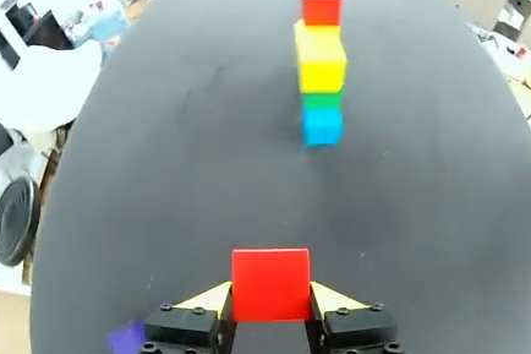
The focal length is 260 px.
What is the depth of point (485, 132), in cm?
23.3
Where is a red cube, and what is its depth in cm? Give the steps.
Location: (271, 279)
Opposite edges: (231, 285), (310, 285)
Apparent span = 310 - 231 = 79 px
Physical span ≈ 3.2 cm
Depth = focal length · physical span / apparent span = 260 · 3.2 / 79 = 10.5 cm
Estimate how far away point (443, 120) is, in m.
0.242
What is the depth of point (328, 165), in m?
0.231
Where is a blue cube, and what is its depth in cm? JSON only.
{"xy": [322, 124], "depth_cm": 21.4}
